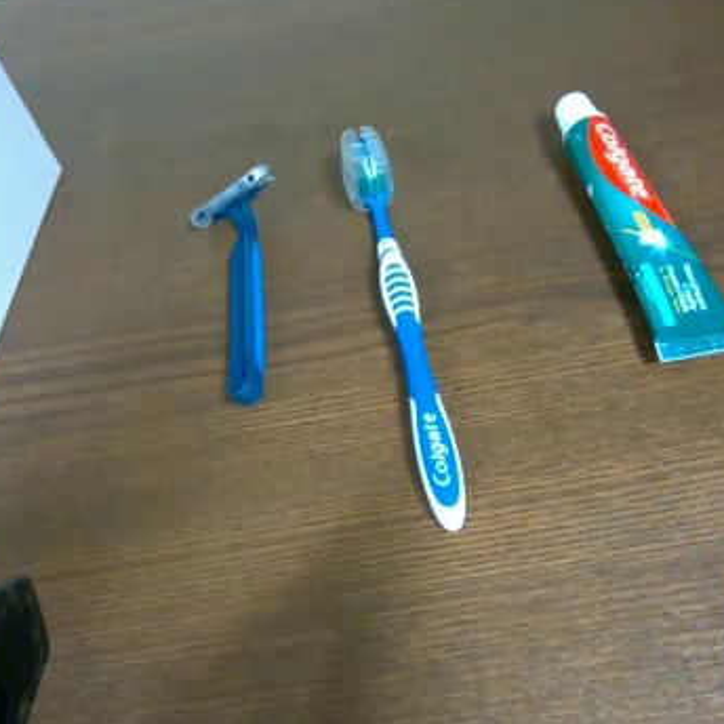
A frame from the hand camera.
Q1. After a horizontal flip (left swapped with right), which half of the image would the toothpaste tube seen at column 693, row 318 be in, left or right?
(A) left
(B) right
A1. (A)

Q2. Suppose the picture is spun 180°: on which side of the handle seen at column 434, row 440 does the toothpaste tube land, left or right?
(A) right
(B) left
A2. (B)

